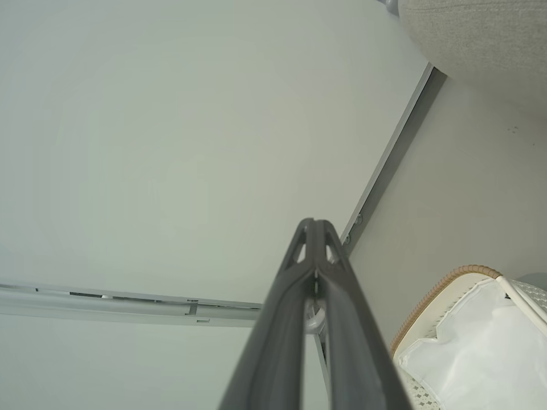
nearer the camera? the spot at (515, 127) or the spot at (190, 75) The spot at (515, 127)
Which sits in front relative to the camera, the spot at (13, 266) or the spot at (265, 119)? The spot at (265, 119)
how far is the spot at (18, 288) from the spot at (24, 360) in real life Roughly 11.3 inches
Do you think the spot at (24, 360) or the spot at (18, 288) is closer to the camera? The spot at (24, 360)
